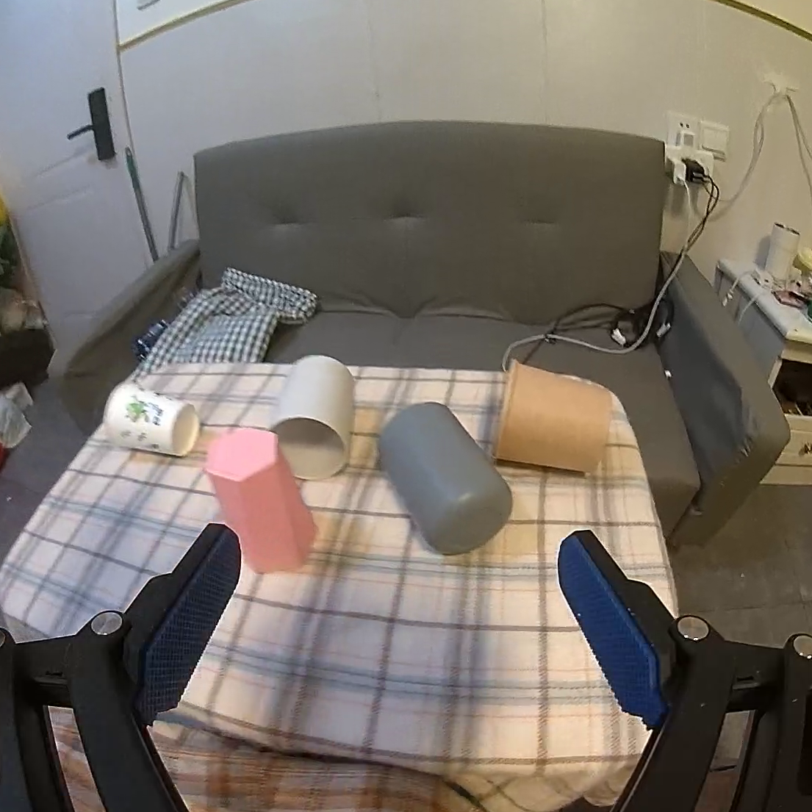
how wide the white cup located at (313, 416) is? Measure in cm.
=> 6.6
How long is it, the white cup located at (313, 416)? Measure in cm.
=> 11.4
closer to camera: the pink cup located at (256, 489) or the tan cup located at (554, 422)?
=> pink cup
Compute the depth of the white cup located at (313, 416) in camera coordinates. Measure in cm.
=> 35.3
